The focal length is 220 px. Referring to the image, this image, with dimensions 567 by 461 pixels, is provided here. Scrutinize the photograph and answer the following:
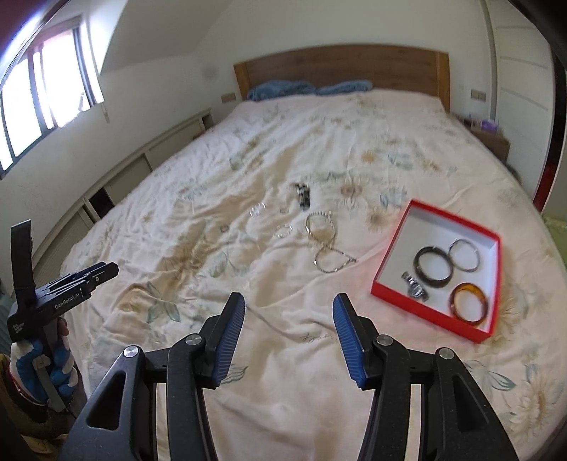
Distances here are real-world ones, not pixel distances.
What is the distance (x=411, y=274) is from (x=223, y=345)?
32.3 cm

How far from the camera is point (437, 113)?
0.942m

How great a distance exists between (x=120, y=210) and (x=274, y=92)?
126.9cm

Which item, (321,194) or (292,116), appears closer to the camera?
(321,194)

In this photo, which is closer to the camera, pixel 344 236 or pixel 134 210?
pixel 344 236

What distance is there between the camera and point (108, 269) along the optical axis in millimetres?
204

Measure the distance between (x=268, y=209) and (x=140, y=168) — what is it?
154.9 cm

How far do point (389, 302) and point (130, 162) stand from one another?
1.827 m

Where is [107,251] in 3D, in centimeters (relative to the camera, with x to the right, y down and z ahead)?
(-58.0, 3.2, 52.3)

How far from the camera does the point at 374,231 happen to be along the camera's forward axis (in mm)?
386

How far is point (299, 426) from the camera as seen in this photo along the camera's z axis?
0.590 feet

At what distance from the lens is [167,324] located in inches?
12.55

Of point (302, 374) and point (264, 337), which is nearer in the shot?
point (302, 374)

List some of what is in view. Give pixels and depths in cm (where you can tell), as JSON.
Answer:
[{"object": "thin silver hoop", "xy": [464, 255]}, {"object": "figure-eight", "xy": [324, 244], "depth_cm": 39.1}, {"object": "amber bangle", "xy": [469, 301]}, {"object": "watch", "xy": [414, 286], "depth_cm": 29.3}, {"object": "dark bangle", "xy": [433, 266]}, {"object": "floral cream bedspread", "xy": [198, 198], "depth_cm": 58.5}]

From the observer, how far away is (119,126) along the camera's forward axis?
42.47 inches

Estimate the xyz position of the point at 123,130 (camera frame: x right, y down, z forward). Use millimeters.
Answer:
(-1234, -830, 1126)

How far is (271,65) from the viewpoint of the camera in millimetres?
1451

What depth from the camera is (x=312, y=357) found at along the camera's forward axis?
0.829 ft
